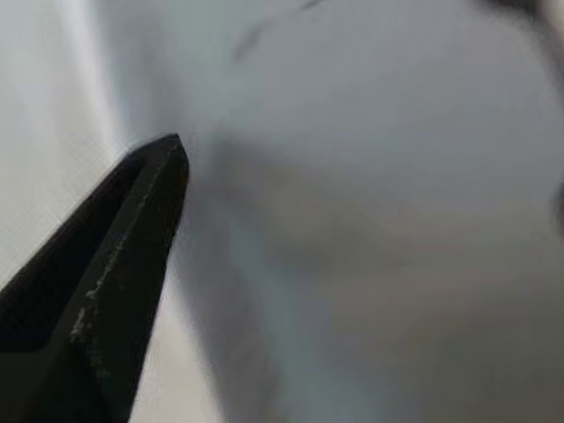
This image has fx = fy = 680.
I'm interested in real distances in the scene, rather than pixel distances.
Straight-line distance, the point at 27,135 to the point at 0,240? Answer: about 1.8 inches
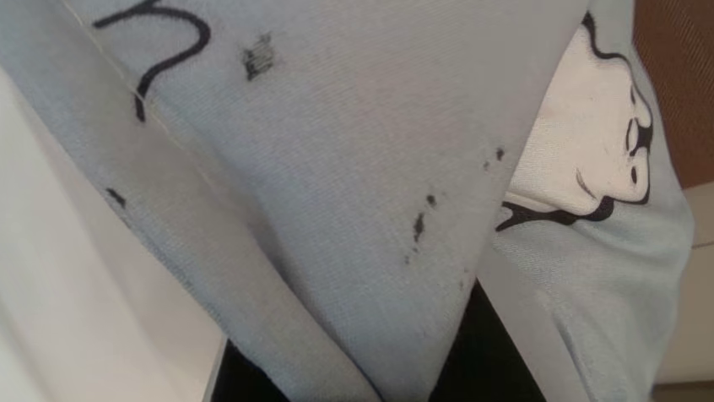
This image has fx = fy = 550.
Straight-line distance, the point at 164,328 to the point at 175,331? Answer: about 0.2 inches
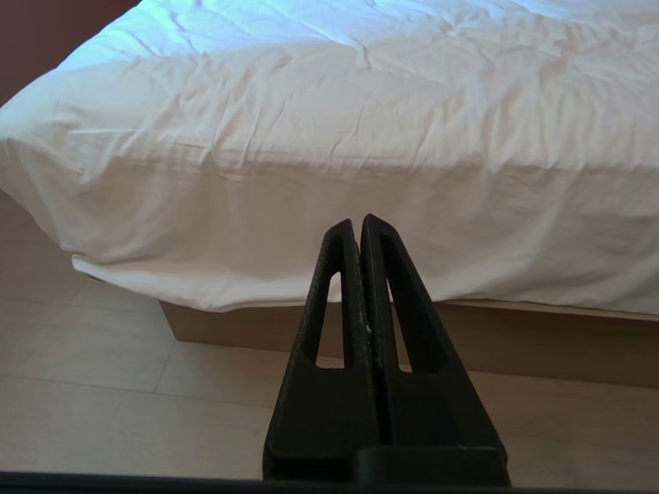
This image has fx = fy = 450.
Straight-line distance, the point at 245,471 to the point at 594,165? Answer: about 29.2 inches
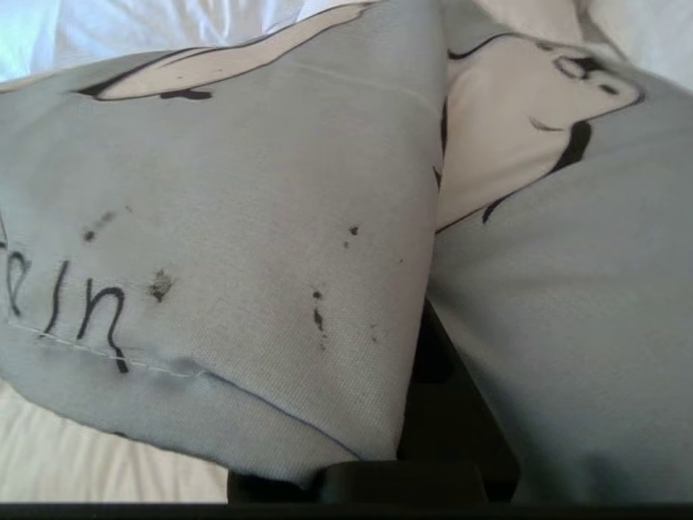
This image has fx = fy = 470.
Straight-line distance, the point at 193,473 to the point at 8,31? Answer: about 34.4 inches
